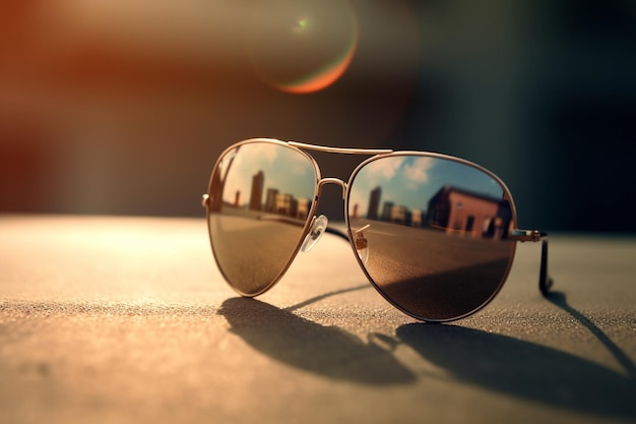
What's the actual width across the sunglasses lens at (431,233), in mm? 60 mm
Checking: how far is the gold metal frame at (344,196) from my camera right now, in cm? 34.5 cm
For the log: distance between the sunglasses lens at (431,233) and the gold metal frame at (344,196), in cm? 3.9 cm
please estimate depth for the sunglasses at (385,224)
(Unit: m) 0.338 m
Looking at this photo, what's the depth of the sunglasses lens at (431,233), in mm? 328 mm
